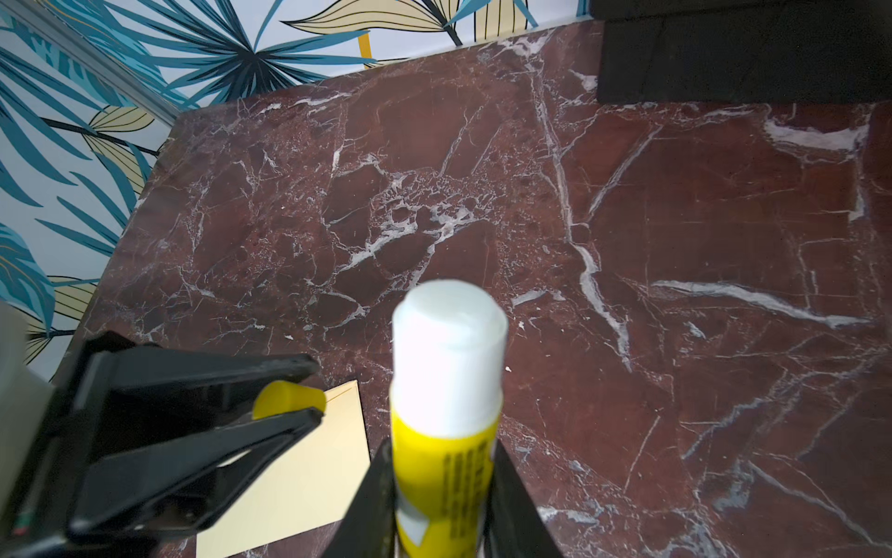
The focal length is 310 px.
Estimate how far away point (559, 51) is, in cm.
39.1
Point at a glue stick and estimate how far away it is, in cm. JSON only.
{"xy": [450, 322], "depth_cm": 5.8}
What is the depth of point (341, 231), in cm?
41.3
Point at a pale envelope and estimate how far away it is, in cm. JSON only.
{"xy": [302, 493], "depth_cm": 31.6}
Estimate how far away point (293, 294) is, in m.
0.41
